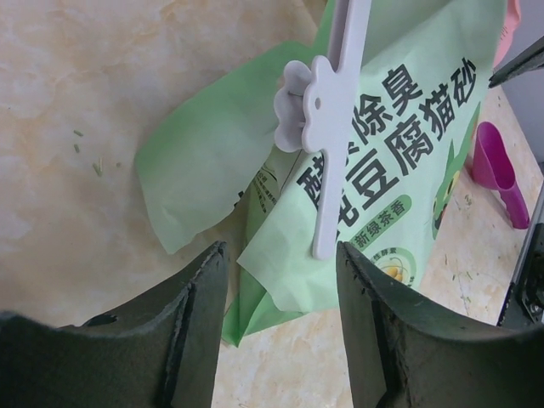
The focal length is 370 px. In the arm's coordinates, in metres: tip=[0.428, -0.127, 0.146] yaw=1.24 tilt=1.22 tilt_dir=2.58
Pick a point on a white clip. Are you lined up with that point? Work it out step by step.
White clip: pixel (314, 98)
Where the gripper would land if lowered straight down: (242, 261)
Offset right in the image ~ 0.014 m
Offset up in the image ~ 0.073 m
Image right, in the arm's axes = (cos(yaw), sin(yaw)) = (cos(1.24), sin(1.24)) = (0.325, 0.946)
Image up, in the arm's axes = (-sin(yaw), cos(yaw)) = (-0.946, 0.325)
Move = offset right * image right + offset up * image up = 0.014 * (0.325, 0.946) + 0.073 * (-0.946, 0.325) = (-0.065, 0.037) m
New position = tip + move = (0.428, -0.127) + (-0.065, 0.037) = (0.363, -0.090) m
Length of the move = sqrt((-0.065)**2 + 0.037**2) = 0.075 m
Lined up (within 0.02 m)? 0.075 >= 0.02, so no
